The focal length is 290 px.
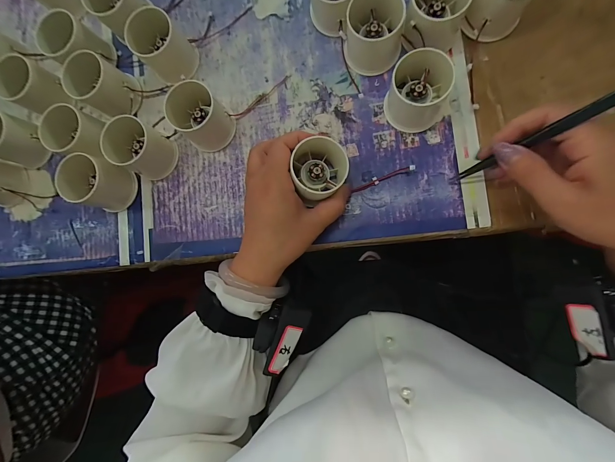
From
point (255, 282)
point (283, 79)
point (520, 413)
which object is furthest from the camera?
point (283, 79)

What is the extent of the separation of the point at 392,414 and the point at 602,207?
0.195 m

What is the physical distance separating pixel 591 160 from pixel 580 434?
16.6cm

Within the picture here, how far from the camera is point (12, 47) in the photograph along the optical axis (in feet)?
1.121

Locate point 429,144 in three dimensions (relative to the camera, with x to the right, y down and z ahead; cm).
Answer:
(12.1, -8.6, 29.0)

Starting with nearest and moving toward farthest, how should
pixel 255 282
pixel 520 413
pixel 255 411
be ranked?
pixel 520 413, pixel 255 282, pixel 255 411

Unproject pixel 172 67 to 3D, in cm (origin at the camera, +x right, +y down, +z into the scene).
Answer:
(-14.5, -17.6, 31.5)

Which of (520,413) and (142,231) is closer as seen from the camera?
(520,413)

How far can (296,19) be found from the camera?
0.318m

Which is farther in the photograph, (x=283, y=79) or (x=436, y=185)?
(x=283, y=79)

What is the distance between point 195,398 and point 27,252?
0.922 feet

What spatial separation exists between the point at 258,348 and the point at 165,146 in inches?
9.10

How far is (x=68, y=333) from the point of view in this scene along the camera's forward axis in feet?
1.707

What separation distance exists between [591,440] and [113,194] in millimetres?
426

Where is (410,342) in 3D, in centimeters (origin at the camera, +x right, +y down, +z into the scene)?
(10.1, 10.9, 28.5)

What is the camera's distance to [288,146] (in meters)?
0.255

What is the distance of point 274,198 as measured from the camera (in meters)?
0.249

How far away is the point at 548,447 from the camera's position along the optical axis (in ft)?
0.526

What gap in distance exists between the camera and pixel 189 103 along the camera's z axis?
0.309 m

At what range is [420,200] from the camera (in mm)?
288

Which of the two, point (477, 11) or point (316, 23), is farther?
point (316, 23)

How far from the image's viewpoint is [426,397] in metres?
0.216

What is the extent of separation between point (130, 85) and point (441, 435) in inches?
17.00
